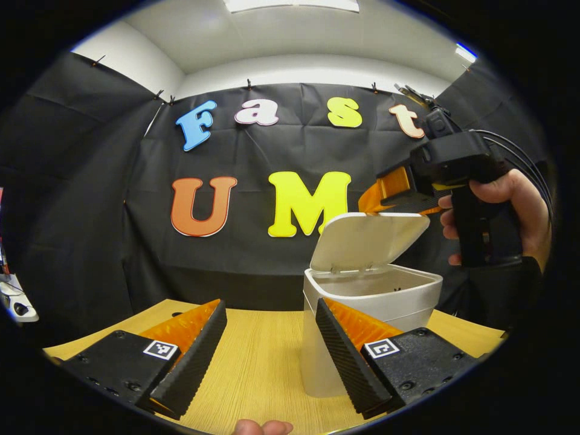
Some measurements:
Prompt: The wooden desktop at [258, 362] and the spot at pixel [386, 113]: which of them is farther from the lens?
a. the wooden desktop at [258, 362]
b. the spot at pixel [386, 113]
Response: b

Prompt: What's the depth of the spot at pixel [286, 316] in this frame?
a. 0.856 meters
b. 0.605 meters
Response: b

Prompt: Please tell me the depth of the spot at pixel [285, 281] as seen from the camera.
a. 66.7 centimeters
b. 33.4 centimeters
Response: a

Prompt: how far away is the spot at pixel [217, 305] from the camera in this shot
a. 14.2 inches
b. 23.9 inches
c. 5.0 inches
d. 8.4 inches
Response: c

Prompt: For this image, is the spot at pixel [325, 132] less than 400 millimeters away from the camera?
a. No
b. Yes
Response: a

